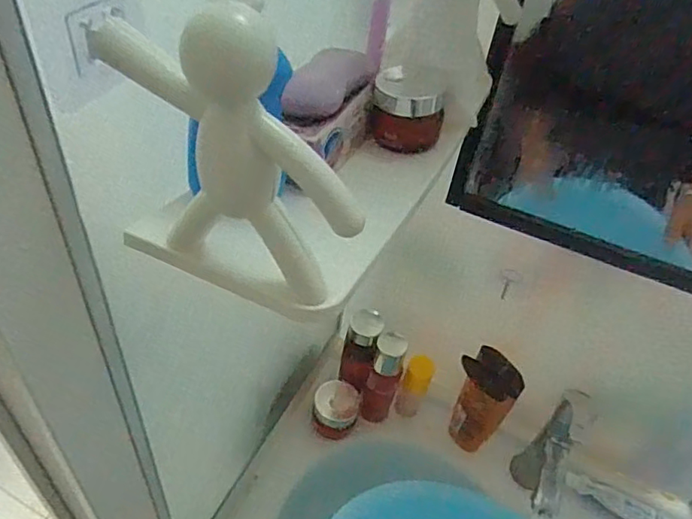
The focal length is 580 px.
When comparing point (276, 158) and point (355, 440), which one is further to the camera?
point (355, 440)

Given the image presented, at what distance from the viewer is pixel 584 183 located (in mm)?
973

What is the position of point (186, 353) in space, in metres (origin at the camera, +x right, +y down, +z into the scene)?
(-0.127, 0.075, 0.455)

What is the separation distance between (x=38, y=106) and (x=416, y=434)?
697 millimetres

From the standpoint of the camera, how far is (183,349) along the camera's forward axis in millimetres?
447

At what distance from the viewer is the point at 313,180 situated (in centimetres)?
22.6

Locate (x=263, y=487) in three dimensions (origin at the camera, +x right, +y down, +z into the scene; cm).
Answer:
(-10.5, 28.9, 72.5)

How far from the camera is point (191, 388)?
0.490 metres

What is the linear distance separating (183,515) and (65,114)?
455mm

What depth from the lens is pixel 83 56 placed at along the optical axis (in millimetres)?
228

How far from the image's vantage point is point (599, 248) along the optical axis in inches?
23.50

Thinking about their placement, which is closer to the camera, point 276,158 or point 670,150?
point 276,158

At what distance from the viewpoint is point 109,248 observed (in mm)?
291

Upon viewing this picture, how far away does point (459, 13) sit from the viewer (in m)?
0.371

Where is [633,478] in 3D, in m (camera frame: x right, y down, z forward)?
(0.396, 0.301, 0.810)

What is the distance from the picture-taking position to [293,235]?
255 millimetres

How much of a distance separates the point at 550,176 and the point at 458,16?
66.4 centimetres

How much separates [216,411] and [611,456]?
58.4 centimetres

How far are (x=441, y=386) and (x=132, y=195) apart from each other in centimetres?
61.9

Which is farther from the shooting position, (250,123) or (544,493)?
(544,493)

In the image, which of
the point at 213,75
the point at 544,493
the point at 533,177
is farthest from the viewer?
the point at 533,177

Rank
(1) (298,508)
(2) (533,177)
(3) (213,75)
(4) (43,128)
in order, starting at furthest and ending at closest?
(2) (533,177), (1) (298,508), (4) (43,128), (3) (213,75)
